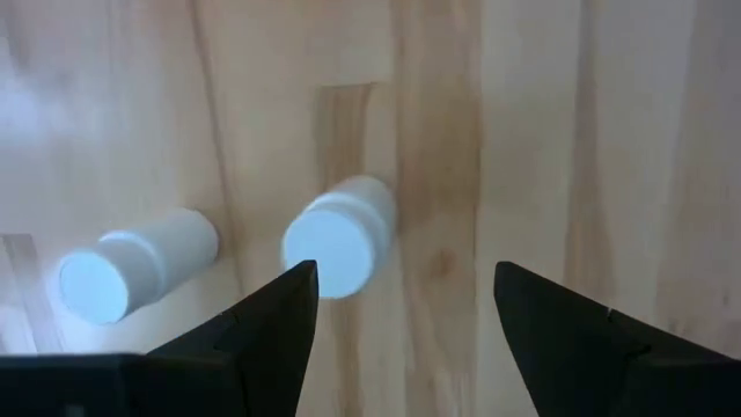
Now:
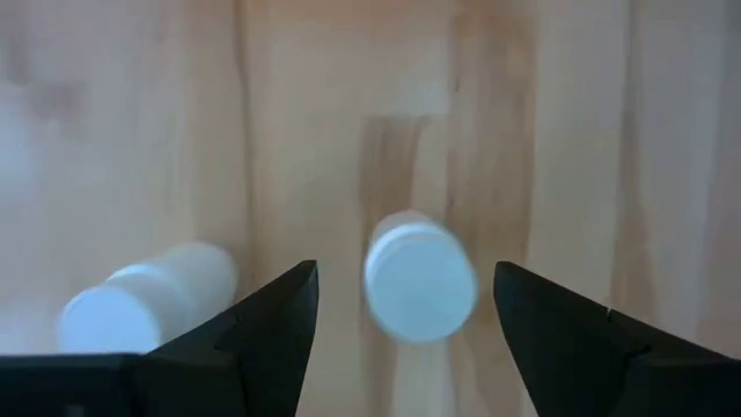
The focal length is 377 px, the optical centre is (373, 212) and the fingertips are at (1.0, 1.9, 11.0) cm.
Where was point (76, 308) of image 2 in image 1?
[64, 270]
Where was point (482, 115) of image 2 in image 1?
[427, 78]
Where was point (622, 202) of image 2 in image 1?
[576, 159]
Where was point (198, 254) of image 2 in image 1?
[177, 220]
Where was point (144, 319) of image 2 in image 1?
[119, 286]
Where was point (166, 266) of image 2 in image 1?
[145, 233]
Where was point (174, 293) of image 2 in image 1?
[149, 261]
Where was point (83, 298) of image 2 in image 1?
[70, 260]
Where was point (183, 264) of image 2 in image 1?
[161, 232]
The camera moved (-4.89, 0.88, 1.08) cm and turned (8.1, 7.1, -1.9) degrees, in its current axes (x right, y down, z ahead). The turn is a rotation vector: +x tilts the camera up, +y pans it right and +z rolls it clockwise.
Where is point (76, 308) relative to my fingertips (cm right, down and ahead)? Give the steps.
In image 1: (64, 270)
Lens distortion: small
Corrected for the turn = (64, 270) rotated by (-8.1, -7.1, 1.9) degrees = (-39, 324)
Shift in x = -39 - 76 = -115 px
Pixels from centre = -39 - 373 = -412 px
Depth = (focal length * move right - pixels from centre * move ahead) / shift = (377 * (-4.89) - (-412) * 1.08) / (-115) = (-1843.53 - (-444.96)) / (-115) = -1398.57 / (-115) = 12.2 cm
Right of the camera ~ -9.8 cm
Down from the camera ~ 3.2 cm
From the fingertips = (right, down, depth) - fingertips = (-9.8, 3.2, 12.2) - (1.0, 1.9, 11.0) = (-10.8, 1.3, 1.2) cm
Is that point where the fingertips would close? no
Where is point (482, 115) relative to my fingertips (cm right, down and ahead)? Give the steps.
In image 1: (427, 78)
Lens distortion: small
Corrected for the turn = (427, 78) rotated by (-8.1, -7.1, 1.9) degrees = (382, 138)
Shift in x = 382 - 482 = -100 px
Pixels from centre = 382 - 373 = 9 px
Depth = (focal length * move right - pixels from centre * move ahead) / shift = (377 * (-4.89) - 9 * 1.08) / (-100) = (-1843.53 - 9.72) / (-100) = -1853.25 / (-100) = 18.5 cm
Right of the camera = (x - centre x) * depth / focal length = (482 - 373) * 18.5 / 377 = 5.3 cm
Down from the camera = (y - centre y) * depth / focal length = (115 - 212) * 18.5 / 377 = -4.8 cm
From the fingertips = (right, down, depth) - fingertips = (5.3, -4.8, 18.5) - (1.0, 1.9, 11.0) = (4.3, -6.7, 7.5) cm
Is that point where the fingertips would close? no
